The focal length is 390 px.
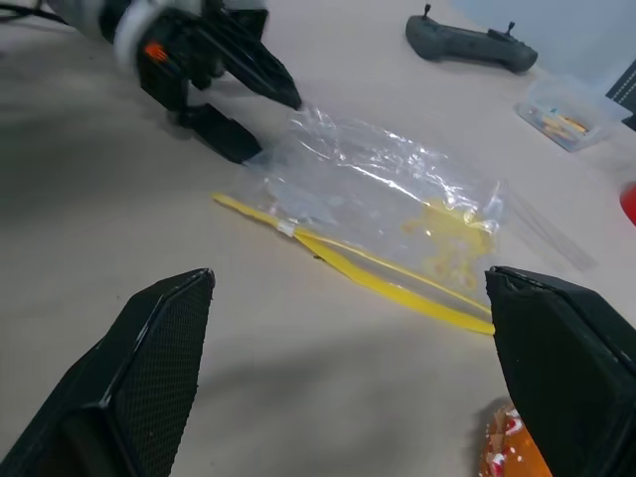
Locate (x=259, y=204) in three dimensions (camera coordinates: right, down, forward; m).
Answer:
(-0.040, -0.026, 0.279)

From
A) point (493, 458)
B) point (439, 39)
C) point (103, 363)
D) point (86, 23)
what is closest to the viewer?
point (103, 363)

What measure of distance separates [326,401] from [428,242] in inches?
5.92

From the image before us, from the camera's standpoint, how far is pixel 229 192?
27.8 centimetres

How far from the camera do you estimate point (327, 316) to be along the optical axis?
0.234 metres

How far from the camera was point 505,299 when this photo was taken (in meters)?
0.089

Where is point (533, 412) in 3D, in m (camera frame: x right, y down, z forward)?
(0.043, 0.034, 0.077)

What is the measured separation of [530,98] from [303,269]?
47.7 centimetres

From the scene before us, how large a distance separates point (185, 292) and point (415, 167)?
305 mm

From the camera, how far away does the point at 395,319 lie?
245mm

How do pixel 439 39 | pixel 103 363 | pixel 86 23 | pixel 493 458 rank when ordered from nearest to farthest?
pixel 103 363 < pixel 493 458 < pixel 86 23 < pixel 439 39

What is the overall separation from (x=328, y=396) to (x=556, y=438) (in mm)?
143

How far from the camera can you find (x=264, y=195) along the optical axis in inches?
11.23

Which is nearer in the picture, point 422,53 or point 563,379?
point 563,379

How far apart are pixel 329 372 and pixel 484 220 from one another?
0.664ft

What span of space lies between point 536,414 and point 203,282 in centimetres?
7.6

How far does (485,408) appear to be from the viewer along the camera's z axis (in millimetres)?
220

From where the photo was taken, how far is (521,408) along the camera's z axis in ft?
0.265

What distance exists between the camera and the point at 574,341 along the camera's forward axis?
0.212 feet

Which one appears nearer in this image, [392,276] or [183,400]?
[183,400]

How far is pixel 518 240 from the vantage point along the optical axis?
1.069ft

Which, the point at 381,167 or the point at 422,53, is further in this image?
the point at 422,53

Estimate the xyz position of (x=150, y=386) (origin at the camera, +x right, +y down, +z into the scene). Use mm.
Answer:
(-28, 24, 65)
